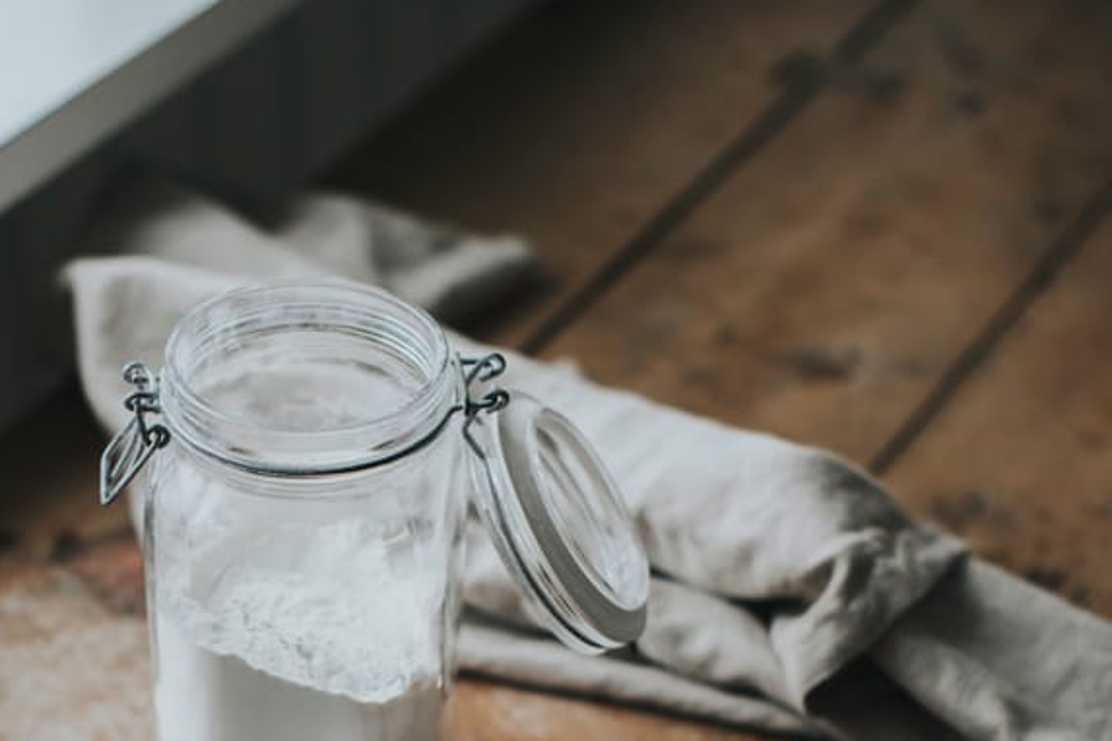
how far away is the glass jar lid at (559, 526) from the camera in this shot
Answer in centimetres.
97.8 centimetres

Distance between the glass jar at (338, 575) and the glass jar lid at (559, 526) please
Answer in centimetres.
7.2 centimetres

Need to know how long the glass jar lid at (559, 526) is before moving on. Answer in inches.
3.3 inches

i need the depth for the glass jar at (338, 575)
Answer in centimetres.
98.9 centimetres

